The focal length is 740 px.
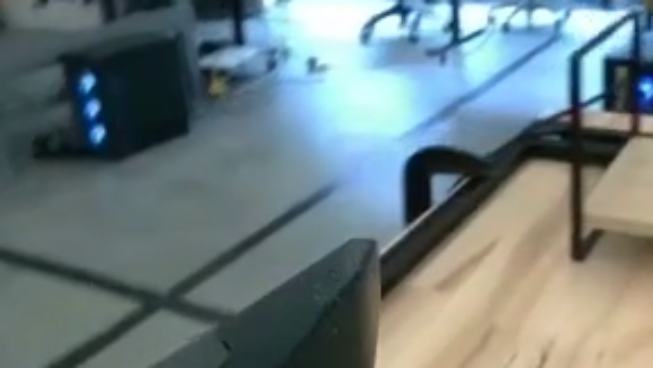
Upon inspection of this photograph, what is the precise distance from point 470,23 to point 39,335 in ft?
12.188

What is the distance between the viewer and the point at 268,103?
4215 mm

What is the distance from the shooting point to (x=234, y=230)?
2.764m

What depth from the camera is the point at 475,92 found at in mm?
3978

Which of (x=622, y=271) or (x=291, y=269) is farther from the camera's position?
(x=291, y=269)

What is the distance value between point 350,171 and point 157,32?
1231mm

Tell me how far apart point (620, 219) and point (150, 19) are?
357.2 centimetres

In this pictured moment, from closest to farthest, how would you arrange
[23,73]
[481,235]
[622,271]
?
1. [622,271]
2. [481,235]
3. [23,73]

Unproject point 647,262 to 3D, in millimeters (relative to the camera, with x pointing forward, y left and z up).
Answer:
(593, -272, -68)

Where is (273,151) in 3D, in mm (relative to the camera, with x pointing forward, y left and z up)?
(3497, 231, 155)

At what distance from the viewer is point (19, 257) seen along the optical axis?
276.8 cm

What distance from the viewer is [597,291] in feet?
1.856

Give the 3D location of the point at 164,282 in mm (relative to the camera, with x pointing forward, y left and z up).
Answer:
(2469, 496, -307)

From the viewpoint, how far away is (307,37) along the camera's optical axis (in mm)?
5594

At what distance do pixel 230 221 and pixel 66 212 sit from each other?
2.342 feet

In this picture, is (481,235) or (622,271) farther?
(481,235)

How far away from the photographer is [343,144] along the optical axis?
3.489 metres

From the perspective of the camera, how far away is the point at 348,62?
493.4 cm

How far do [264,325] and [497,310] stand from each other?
511 mm

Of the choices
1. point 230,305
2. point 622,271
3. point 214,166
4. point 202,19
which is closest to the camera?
point 622,271

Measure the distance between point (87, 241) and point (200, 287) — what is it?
627 millimetres

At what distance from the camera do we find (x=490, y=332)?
0.537m

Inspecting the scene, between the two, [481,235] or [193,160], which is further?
[193,160]
